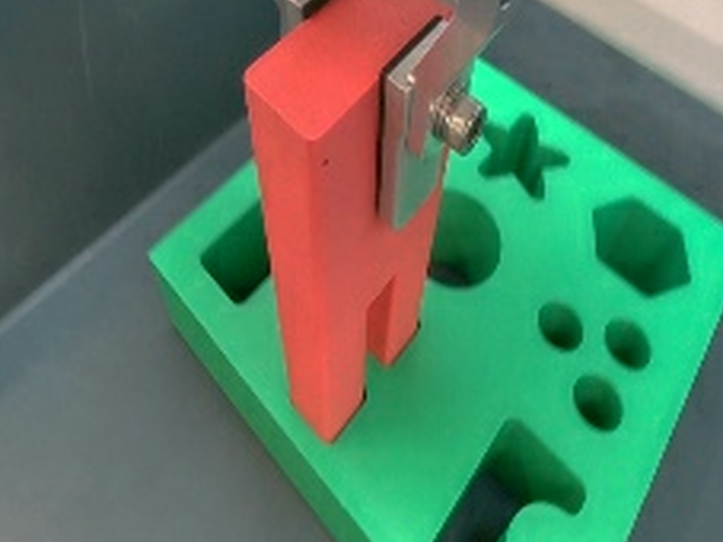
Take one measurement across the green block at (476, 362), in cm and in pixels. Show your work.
Physical span ≈ 24.5 cm
Edge pixels: (305, 493), (688, 201)
Apparent span = √((688 − 305)² + (493 − 201)²) = 482 px
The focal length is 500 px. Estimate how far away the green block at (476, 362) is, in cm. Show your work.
Depth = focal length × physical span / apparent span = 500 × 24.5 / 482 = 25.4 cm
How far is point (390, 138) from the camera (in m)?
0.119
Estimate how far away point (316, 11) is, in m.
0.121
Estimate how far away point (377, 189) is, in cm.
13.6
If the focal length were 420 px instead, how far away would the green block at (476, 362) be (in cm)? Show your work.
Depth = focal length × physical span / apparent span = 420 × 24.5 / 482 = 21.3 cm
